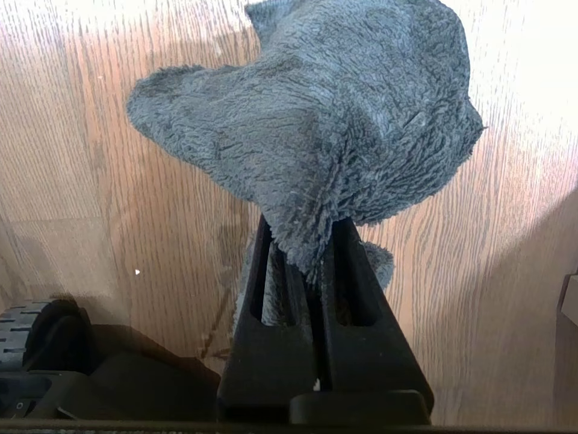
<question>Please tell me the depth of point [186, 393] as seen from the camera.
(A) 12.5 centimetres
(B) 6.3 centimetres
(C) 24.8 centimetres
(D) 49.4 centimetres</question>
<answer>(D)</answer>
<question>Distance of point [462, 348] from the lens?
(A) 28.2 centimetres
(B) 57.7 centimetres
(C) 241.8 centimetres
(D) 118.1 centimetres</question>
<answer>(B)</answer>
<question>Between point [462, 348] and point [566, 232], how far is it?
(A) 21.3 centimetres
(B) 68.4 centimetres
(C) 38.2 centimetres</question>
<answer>(A)</answer>
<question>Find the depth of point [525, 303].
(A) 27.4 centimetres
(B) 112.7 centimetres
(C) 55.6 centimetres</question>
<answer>(C)</answer>
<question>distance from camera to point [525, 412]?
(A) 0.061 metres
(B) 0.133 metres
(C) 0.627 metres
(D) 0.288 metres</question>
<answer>(C)</answer>
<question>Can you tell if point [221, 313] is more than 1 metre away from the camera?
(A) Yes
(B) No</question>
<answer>(B)</answer>
